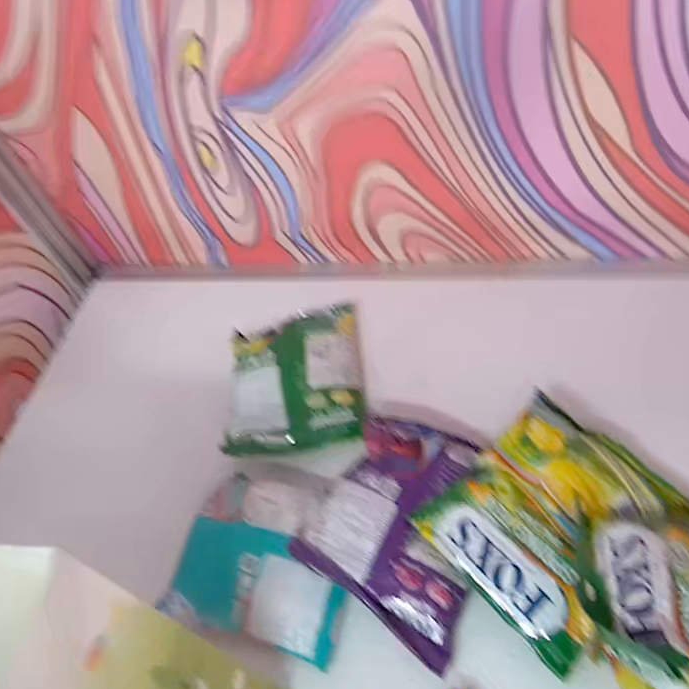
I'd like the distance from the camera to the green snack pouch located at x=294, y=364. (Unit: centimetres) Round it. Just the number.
63
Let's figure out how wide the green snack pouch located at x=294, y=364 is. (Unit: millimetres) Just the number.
122
